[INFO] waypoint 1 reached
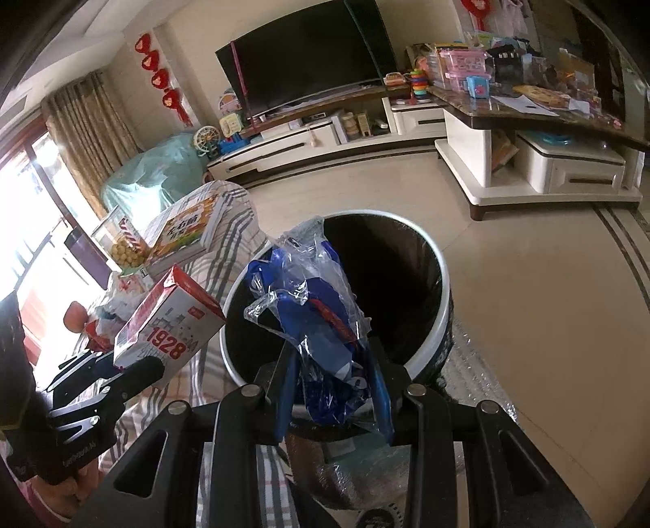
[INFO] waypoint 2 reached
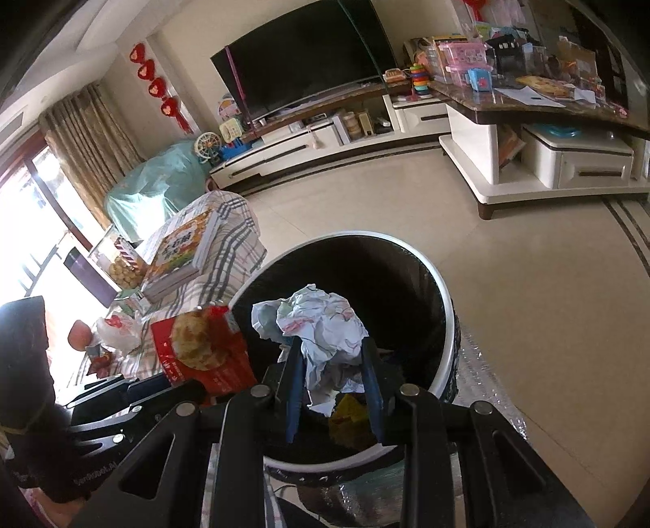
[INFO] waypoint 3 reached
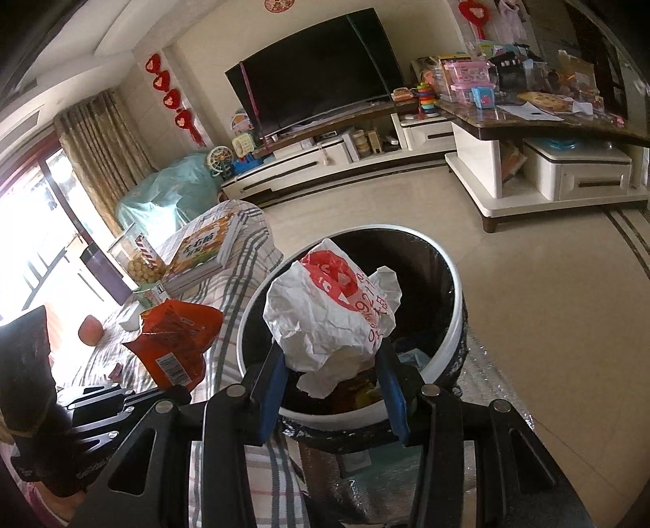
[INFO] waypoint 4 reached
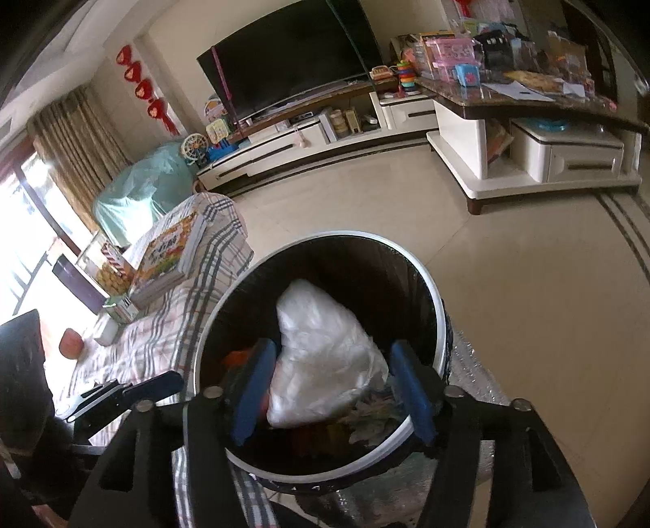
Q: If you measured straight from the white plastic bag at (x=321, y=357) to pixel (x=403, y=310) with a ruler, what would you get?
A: It's about 8.2 centimeters.
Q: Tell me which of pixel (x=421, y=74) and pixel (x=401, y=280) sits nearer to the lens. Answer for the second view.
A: Pixel (x=401, y=280) is closer to the camera.
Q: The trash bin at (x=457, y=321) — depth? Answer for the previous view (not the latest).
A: 14.1 centimeters, roughly.
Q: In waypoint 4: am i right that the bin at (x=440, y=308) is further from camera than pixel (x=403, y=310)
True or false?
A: False.
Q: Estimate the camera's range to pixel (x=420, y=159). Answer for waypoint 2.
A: Its depth is about 126.8 centimeters.
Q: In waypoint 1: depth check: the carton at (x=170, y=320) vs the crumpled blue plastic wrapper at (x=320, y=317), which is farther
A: The carton is the farther one.
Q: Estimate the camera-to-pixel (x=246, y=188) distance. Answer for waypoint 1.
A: Somewhere near 181.9 centimeters.
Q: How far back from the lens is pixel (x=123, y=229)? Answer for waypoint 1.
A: Somewhere near 40.3 centimeters.
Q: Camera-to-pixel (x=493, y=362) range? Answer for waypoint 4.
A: Estimated at 50.7 centimeters.
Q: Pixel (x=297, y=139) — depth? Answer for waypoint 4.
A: 146.5 centimeters, roughly.
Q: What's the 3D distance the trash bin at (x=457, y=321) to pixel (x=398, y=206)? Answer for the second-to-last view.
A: Around 118.7 centimeters, point to point.
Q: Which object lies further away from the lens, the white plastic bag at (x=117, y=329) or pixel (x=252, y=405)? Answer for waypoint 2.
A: The white plastic bag at (x=117, y=329) is more distant.
